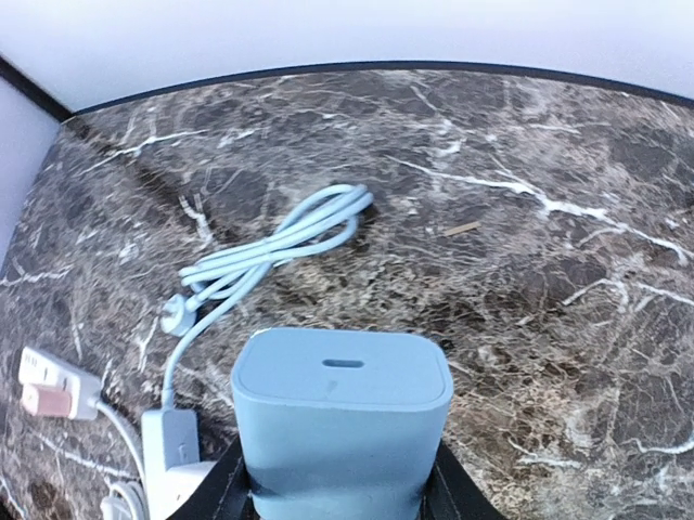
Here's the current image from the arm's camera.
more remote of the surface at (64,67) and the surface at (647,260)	The surface at (64,67)
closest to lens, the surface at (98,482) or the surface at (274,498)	The surface at (274,498)
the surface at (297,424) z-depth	60 mm
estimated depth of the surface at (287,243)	283 mm
